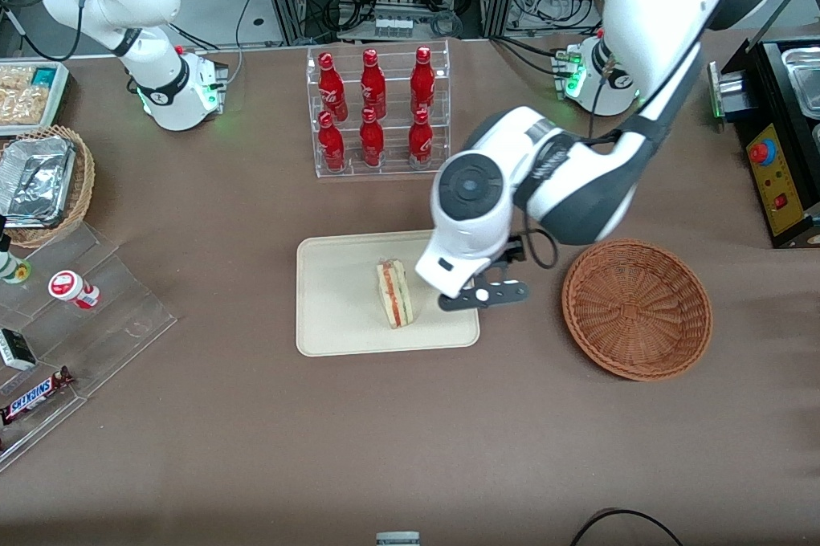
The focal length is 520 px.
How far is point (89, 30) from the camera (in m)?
1.012
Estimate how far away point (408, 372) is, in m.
1.056
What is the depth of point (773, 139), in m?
1.109
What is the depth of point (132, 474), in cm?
100.4
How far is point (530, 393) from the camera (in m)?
1.030
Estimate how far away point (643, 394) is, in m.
1.018
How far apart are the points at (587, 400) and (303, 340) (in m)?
0.578
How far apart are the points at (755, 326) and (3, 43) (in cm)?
321.5
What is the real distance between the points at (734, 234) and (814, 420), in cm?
39.2
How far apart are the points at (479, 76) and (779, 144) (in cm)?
66.9
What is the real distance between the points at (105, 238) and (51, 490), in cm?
52.8
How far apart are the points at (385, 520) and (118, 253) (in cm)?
81.4
